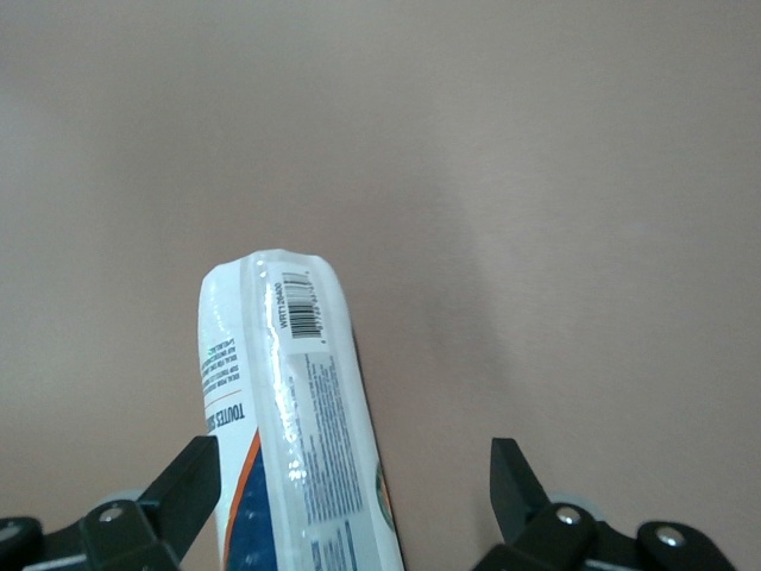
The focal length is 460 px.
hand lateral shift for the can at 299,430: left: 21 mm
